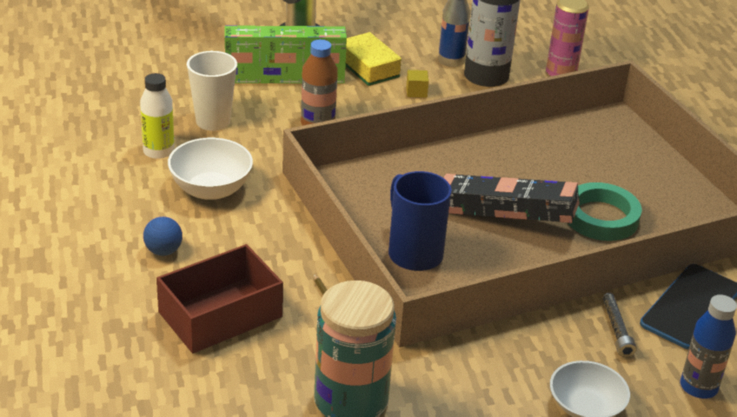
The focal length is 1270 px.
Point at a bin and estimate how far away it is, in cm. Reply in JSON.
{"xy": [216, 290], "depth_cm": 164.9}
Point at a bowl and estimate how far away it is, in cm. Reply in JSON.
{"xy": [589, 389], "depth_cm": 154.1}
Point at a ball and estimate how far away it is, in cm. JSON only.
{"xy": [162, 235], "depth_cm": 167.0}
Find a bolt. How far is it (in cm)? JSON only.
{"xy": [619, 327], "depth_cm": 161.2}
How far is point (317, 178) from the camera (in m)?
1.736
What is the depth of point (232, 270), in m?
1.649
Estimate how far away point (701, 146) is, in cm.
191.1
